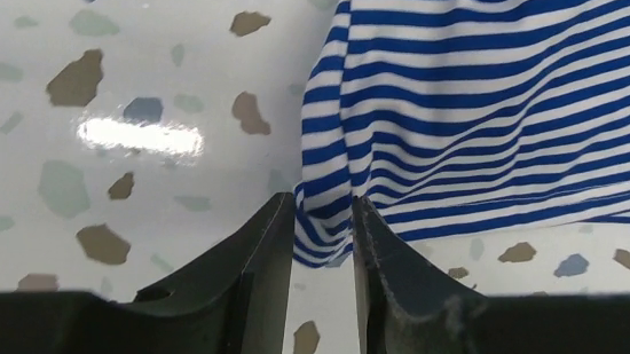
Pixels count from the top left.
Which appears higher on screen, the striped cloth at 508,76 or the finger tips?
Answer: The striped cloth at 508,76.
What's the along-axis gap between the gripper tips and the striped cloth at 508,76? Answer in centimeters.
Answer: 3.2 centimeters.
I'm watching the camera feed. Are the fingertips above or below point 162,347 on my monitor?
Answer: Above.
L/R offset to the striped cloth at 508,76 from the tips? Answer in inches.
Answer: 2.5 inches to the right.
